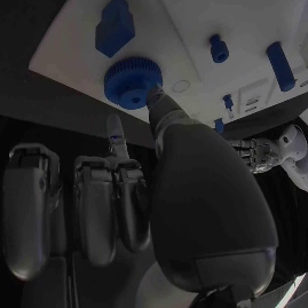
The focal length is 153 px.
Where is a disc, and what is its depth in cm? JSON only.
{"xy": [133, 80], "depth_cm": 13.3}
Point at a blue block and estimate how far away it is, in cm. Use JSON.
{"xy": [115, 25], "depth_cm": 7.1}
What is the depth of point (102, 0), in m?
0.07
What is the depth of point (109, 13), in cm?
7.6
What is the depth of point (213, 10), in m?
0.08
